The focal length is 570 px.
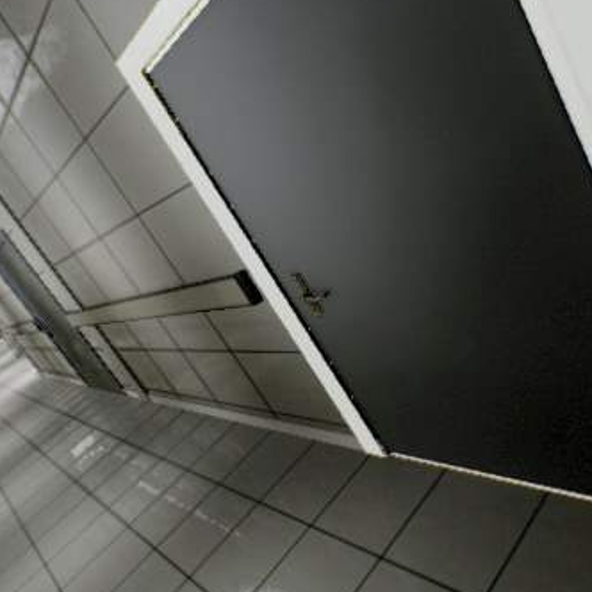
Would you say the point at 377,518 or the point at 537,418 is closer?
the point at 537,418

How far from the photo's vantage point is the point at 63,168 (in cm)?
366

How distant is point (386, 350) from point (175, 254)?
1469 mm

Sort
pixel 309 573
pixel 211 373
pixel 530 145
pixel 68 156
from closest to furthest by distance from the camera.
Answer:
pixel 530 145 → pixel 309 573 → pixel 68 156 → pixel 211 373

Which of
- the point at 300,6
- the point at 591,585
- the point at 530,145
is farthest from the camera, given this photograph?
the point at 591,585

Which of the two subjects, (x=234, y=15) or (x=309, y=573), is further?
(x=309, y=573)

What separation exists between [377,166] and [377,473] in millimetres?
1644

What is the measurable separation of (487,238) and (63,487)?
4647 millimetres

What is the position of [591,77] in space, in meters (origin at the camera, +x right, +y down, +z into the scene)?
(0.61, -0.45, 1.15)

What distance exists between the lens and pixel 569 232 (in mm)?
1409

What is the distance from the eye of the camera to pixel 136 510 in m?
3.87

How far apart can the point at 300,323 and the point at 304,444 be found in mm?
1070

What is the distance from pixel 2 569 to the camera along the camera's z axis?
4231 mm

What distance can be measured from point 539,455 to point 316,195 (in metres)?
1.22

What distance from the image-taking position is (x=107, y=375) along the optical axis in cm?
657

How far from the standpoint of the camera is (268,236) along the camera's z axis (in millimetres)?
2404

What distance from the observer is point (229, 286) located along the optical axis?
2.87 meters

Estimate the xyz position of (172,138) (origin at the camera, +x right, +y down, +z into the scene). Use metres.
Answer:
(-0.53, -0.68, 2.45)

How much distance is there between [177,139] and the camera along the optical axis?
95.7 inches

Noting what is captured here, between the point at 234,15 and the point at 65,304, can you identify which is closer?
the point at 234,15

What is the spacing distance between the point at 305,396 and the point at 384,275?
4.34 ft

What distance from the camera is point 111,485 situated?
4474mm

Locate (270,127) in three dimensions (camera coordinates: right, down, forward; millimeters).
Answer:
(-87, -586, 1974)
